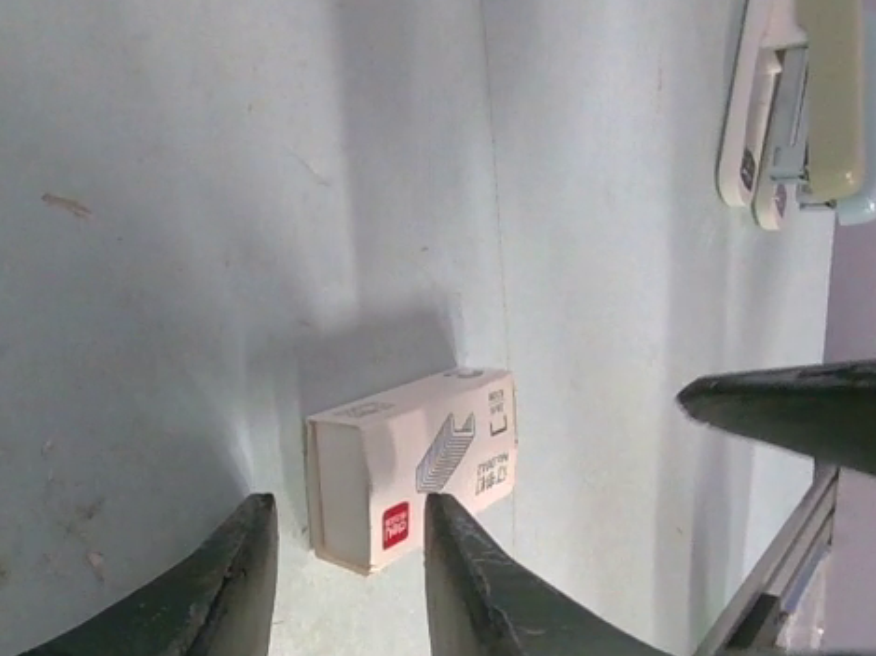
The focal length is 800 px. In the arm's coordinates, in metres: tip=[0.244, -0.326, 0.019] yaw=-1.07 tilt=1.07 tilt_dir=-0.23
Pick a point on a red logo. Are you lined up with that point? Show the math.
Red logo: at (396, 519)
Going straight down, the gripper lands at: (289, 495)
Error right in the picture ≈ 0.013 m
Error up in the picture ≈ -0.005 m
Picture right, in the arm's axes = (cos(yaw), sin(yaw)) = (cos(-1.07), sin(-1.07)) = (0.480, -0.877)
Picture up, in the arm's axes = (-sin(yaw), cos(yaw)) = (0.877, 0.480)
Move = error right · picture right + error up · picture up = 0.013 · (0.480, -0.877) + (-0.005) · (0.877, 0.480) = (0.002, -0.014) m
Target = tip + move = (0.244, -0.326) + (0.002, -0.014) = (0.246, -0.340) m
Distance to move = √(0.002² + (-0.014)²) = 0.014 m
Lined up (within 0.02 m)? 0.014 < 0.02, so yes
